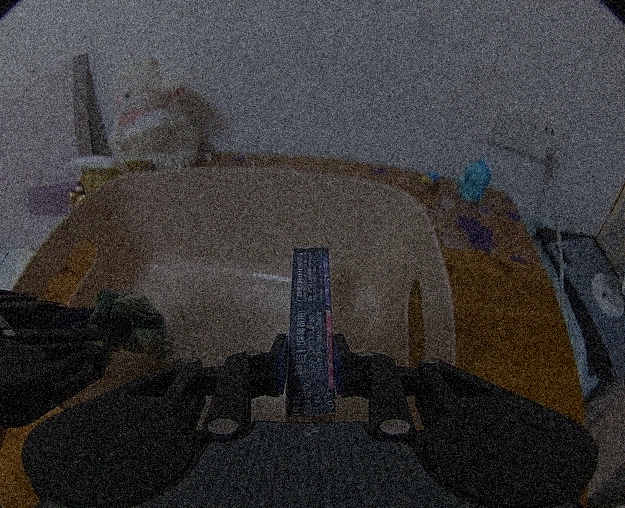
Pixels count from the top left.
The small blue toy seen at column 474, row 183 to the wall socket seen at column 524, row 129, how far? 15.6cm
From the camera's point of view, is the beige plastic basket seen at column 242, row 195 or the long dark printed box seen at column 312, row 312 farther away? the beige plastic basket
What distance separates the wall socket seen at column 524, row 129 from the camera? 35.3cm
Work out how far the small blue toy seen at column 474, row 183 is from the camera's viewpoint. 39.0cm
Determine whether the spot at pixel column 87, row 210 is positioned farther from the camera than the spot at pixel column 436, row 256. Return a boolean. true
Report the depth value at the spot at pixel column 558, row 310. 26.9cm
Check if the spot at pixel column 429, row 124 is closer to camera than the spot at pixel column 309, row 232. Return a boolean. false
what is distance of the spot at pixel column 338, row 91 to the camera 39.9cm
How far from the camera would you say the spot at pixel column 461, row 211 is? 39.3cm
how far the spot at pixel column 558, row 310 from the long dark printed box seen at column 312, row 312 33.9cm
